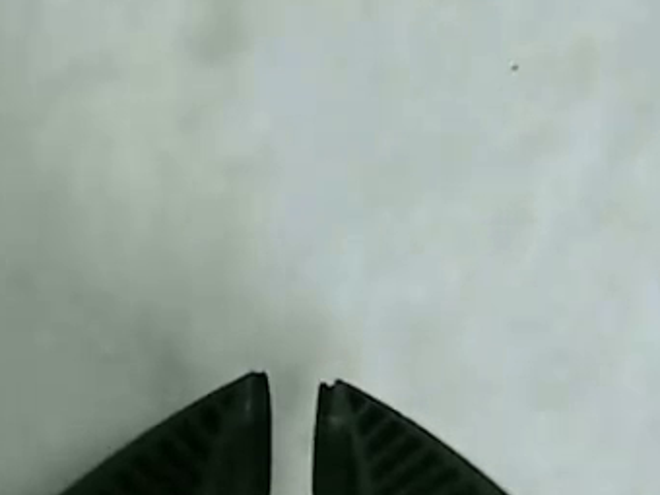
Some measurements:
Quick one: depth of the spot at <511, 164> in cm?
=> Roughly 15.5 cm.
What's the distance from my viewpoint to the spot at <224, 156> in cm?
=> Close to 15.1 cm.
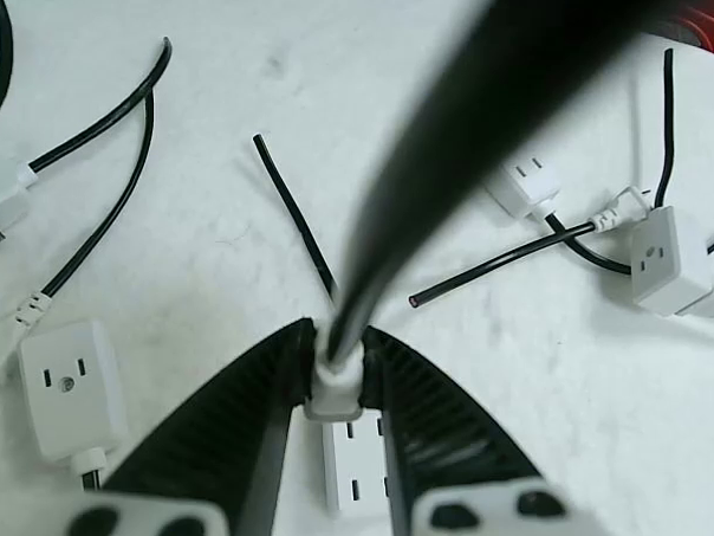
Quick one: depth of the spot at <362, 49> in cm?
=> Roughly 33.3 cm.
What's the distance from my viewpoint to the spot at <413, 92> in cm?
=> Close to 32.3 cm.
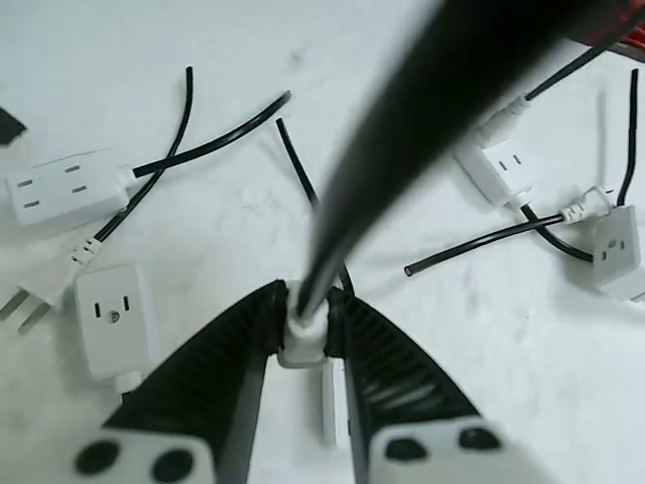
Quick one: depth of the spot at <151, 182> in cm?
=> Roughly 25.4 cm.
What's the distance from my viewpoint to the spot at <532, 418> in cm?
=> Close to 22.8 cm.
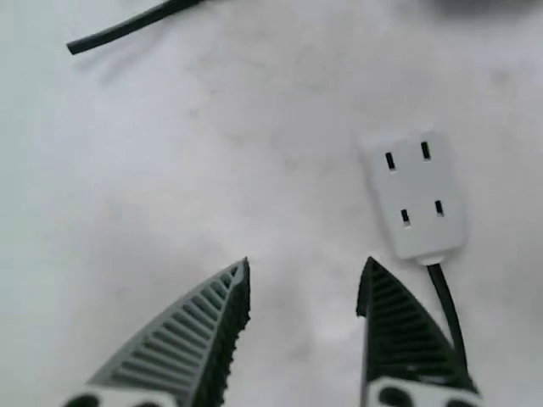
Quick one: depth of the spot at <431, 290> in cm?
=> Roughly 15.9 cm.
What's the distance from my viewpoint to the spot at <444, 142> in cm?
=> Close to 13.9 cm.
